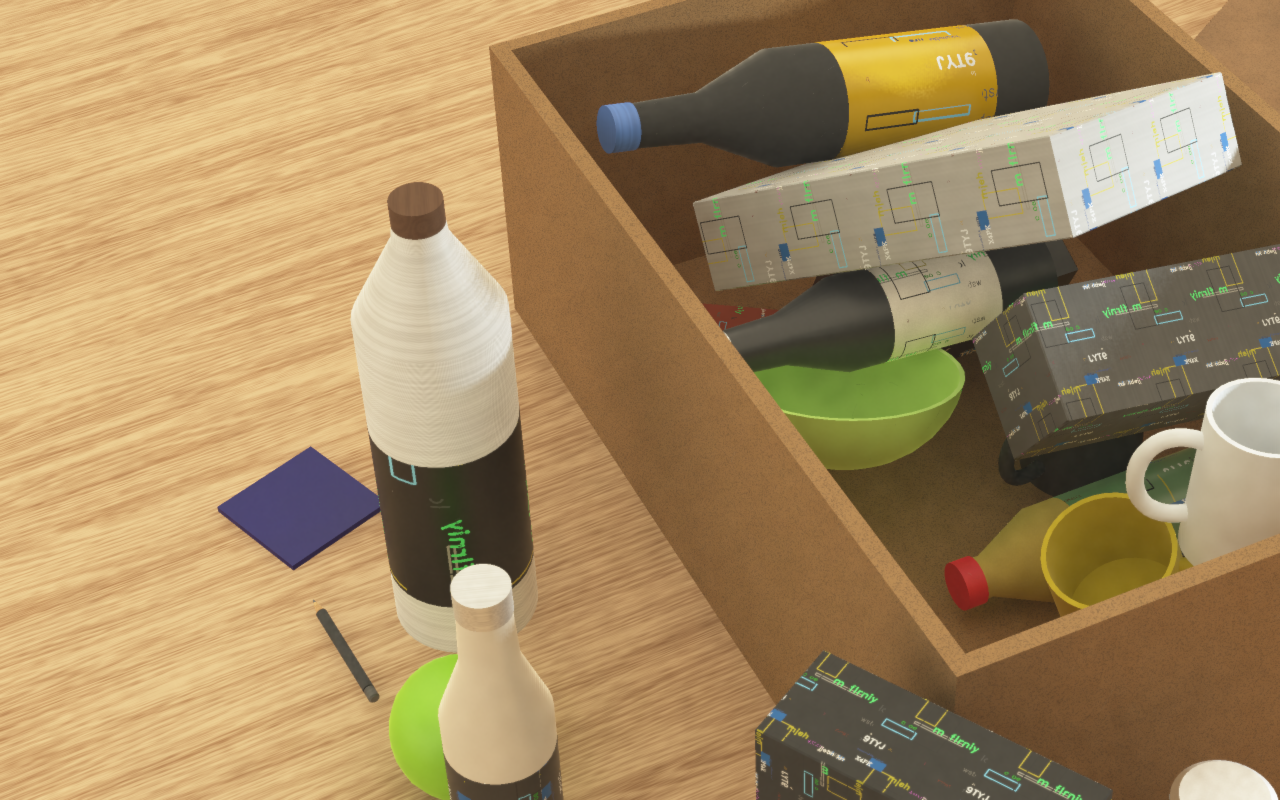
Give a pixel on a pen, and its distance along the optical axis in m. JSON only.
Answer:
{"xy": [346, 653], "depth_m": 1.458}

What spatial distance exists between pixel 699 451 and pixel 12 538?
465 mm

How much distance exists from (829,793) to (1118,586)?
0.363m

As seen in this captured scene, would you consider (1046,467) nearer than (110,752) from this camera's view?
No

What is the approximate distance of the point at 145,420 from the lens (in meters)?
1.632

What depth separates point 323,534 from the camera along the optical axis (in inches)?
60.55

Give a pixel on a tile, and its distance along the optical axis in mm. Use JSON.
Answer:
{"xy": [301, 507], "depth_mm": 1557}

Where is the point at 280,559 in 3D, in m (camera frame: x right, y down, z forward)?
(-0.227, 0.101, 1.528)

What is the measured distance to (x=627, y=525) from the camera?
153.9cm

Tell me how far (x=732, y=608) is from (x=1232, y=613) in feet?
1.101

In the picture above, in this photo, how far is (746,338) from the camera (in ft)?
4.731

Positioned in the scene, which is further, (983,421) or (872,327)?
(983,421)

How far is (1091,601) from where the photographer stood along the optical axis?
142.3cm

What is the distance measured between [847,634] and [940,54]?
18.05 inches

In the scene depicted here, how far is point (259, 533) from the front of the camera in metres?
1.541

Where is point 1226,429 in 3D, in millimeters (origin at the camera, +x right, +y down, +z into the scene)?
(324, 16, 1334)

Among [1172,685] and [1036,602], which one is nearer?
[1172,685]

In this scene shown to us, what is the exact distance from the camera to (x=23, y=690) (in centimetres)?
145.6

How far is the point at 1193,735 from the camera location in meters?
1.267
